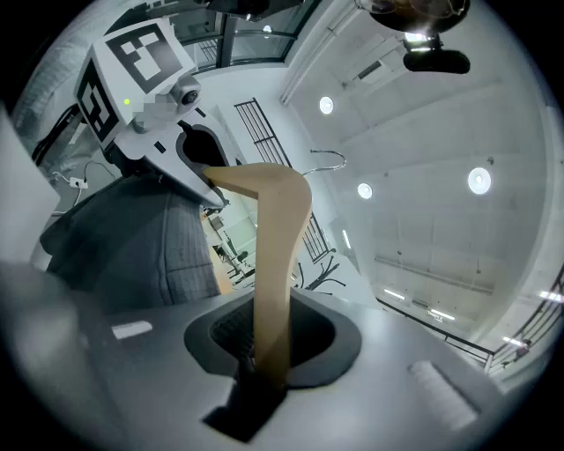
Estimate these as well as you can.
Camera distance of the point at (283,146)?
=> I'd estimate 4.112 meters.
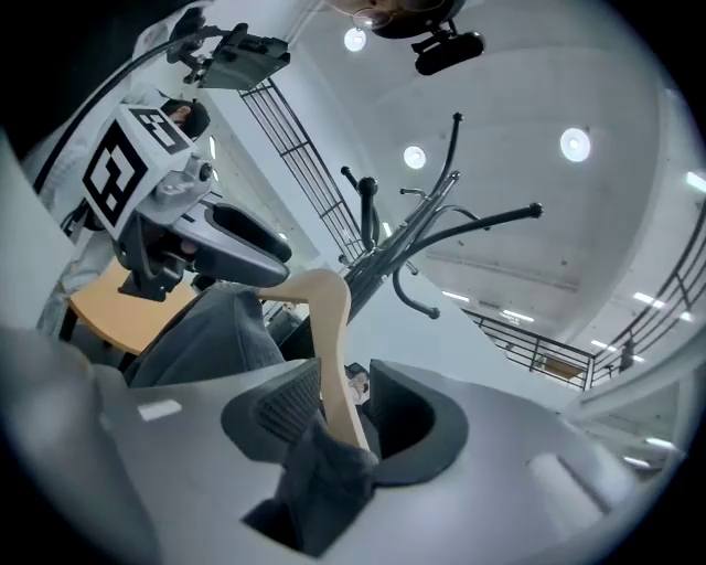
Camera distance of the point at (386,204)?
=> I'd estimate 4.920 meters.
